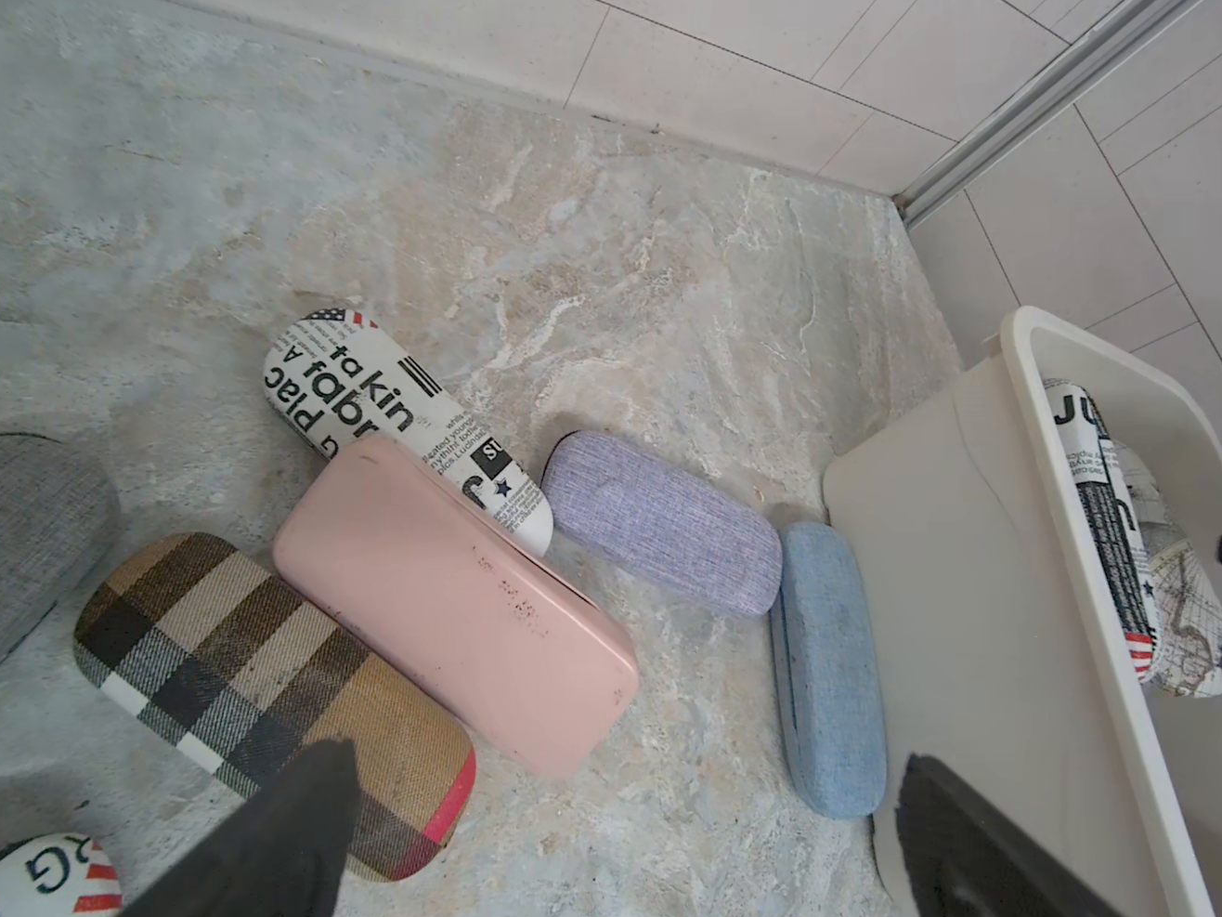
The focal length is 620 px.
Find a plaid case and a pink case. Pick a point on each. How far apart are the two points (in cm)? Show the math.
Plaid case: at (268, 689), depth ≈ 23.2 cm
Pink case: at (452, 604), depth ≈ 26.5 cm
Difference in the image plane ≈ 6.2 cm
Depth difference = 26.5 - 23.2 = 3.3 cm
Straight-line distance = sqrt(difference in the image plane^2 + depth difference^2) = sqrt(6.2^2 + 3.3^2) = 7.0 cm
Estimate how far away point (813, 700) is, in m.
0.355
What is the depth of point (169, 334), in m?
0.290
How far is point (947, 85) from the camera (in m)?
0.592
